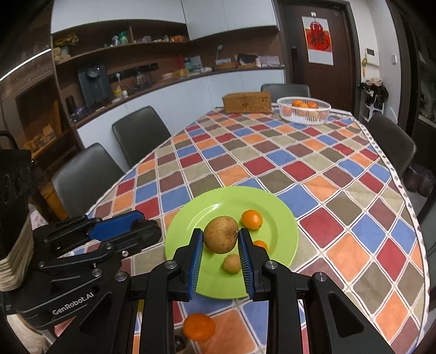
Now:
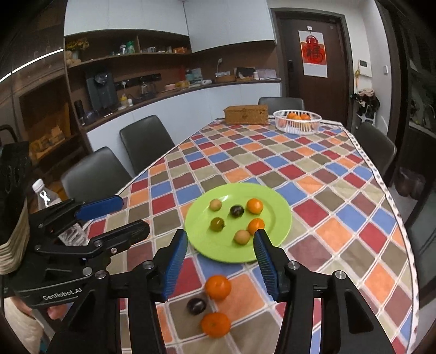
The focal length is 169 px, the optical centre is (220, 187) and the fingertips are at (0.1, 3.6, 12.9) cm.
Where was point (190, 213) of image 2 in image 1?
[173, 225]
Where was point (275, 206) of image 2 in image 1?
[278, 219]
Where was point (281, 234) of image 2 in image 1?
[285, 258]
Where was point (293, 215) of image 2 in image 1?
[300, 231]
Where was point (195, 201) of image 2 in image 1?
[181, 209]
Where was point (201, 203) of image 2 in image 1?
[187, 212]
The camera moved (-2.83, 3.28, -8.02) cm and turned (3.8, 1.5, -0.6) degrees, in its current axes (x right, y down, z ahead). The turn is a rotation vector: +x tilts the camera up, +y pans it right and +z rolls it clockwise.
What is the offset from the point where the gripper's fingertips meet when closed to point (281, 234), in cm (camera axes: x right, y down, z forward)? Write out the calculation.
Match in image 1: (285, 258)
Lens distortion: too large to triangulate
Estimated depth ≈ 28.3 cm
Right of the camera ≈ 11.0 cm
Down from the camera ≈ 8.5 cm
From the fingertips = (right, down, depth) − fingertips = (11.0, 8.5, 28.3) − (0.1, 3.6, 12.9) = (10.9, 4.9, 15.4) cm
Between the fingers? no
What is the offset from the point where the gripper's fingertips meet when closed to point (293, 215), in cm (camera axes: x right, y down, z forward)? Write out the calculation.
Match in image 1: (300, 231)
Lens distortion: too large to triangulate
Estimated depth ≈ 33.8 cm
Right of the camera ≈ 15.8 cm
Down from the camera ≈ 6.0 cm
From the fingertips = (right, down, depth) − fingertips = (15.8, 6.0, 33.8) − (0.1, 3.6, 12.9) = (15.7, 2.4, 20.9) cm
Between the fingers? no
